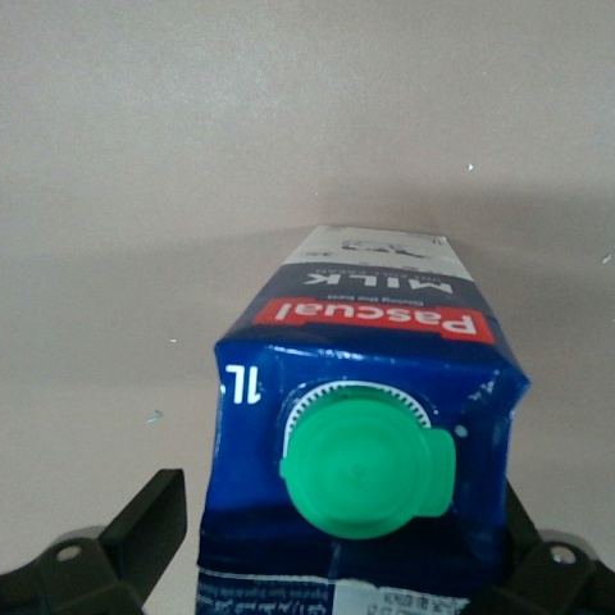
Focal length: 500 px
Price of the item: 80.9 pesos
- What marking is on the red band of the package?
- The word Pascual in white
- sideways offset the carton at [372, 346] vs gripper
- right: 1.2 cm
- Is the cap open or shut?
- Shut
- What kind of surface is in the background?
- It is a plain, light greyish-beige surface with a few tiny specks on it.
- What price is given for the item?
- The price given is 80.9 pesos.
